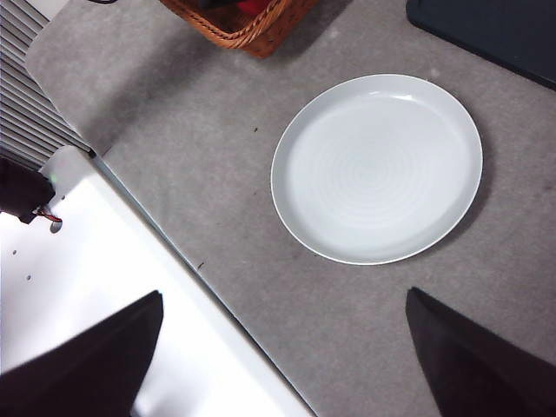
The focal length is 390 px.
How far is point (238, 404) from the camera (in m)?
0.340
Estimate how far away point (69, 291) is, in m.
0.452
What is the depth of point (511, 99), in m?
0.341
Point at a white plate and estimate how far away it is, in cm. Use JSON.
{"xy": [377, 164], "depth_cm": 36.3}
